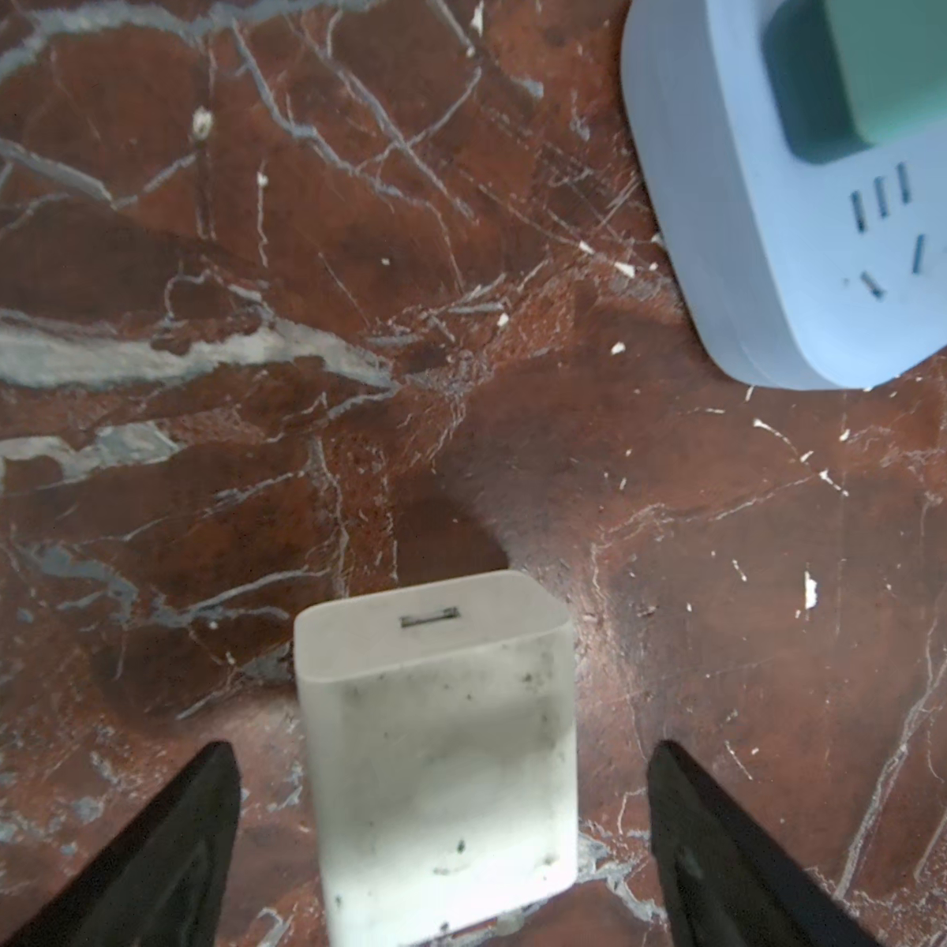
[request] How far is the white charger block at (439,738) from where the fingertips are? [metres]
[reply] The Euclidean distance from the gripper fingertips to the white charger block at (439,738) is 0.005 meters.
